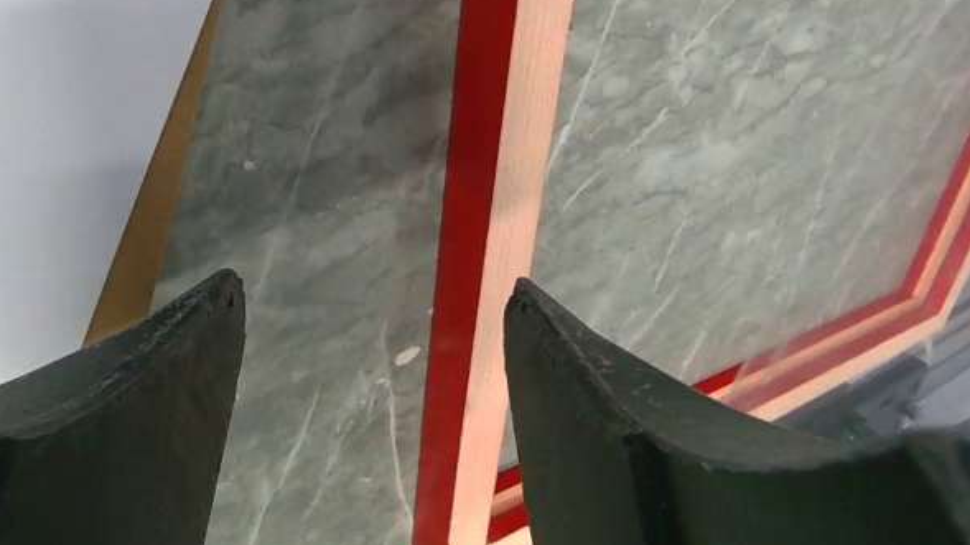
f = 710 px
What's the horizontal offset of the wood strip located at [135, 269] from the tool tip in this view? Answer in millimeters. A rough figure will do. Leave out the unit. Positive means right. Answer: -51
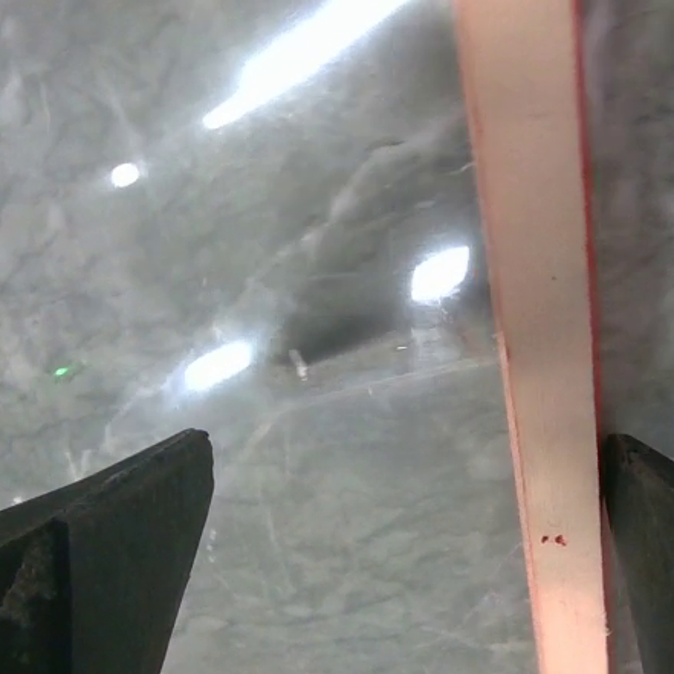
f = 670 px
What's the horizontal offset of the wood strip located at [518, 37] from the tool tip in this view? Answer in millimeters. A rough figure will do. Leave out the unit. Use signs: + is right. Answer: 20
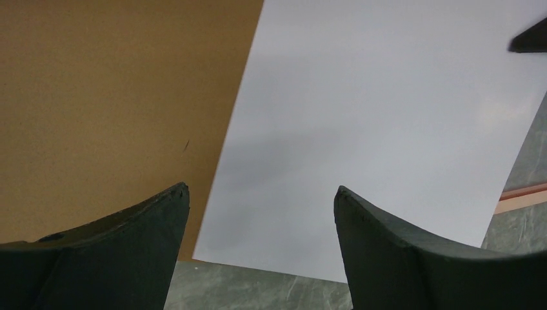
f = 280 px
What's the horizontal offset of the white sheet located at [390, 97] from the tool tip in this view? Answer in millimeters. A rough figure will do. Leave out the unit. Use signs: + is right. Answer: 139
